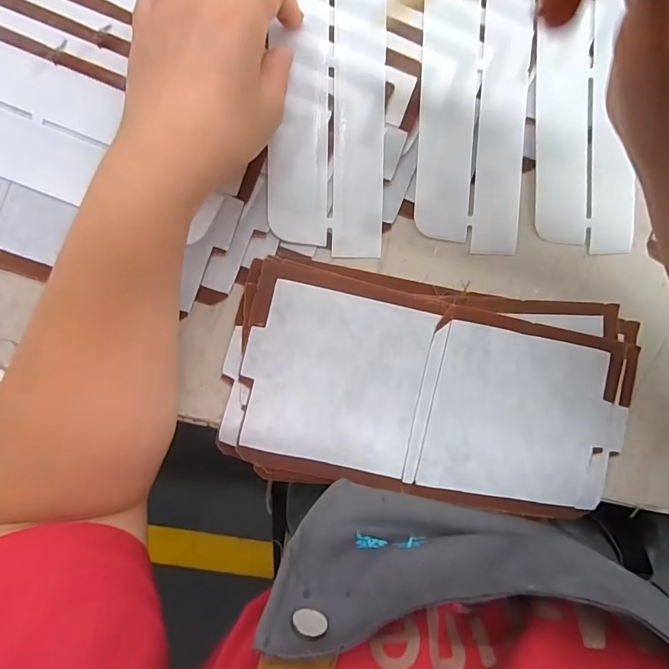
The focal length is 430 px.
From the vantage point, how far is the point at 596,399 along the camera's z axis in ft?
0.929

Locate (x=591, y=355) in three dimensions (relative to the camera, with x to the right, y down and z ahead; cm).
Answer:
(17.2, 1.3, 28.1)

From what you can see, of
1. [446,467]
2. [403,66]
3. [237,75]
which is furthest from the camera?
[446,467]

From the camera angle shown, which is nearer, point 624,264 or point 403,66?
point 403,66

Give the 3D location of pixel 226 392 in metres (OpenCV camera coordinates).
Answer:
(-0.065, 0.033, 0.265)

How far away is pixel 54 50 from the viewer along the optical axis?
0.748ft

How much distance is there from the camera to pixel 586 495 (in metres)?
0.291

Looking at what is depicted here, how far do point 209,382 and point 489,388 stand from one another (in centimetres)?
17.5

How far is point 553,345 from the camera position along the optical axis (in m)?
0.278

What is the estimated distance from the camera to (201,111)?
17.6 cm

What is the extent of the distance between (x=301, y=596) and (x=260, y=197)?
20.3 cm

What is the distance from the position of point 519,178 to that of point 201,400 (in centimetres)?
24.4

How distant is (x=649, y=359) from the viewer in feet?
0.946

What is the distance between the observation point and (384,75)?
0.788 ft

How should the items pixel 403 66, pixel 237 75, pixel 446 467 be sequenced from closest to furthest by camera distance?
pixel 237 75, pixel 403 66, pixel 446 467

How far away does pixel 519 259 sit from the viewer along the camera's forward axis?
0.894 ft

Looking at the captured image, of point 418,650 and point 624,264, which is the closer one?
point 418,650

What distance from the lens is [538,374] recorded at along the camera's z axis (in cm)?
27.7

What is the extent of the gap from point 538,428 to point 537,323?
0.222 ft

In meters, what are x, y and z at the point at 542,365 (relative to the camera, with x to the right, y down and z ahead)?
(0.137, 0.019, 0.278)

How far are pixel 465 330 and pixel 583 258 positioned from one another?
9.7cm

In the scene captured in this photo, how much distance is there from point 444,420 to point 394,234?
0.121 m

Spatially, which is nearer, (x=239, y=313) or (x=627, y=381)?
(x=239, y=313)
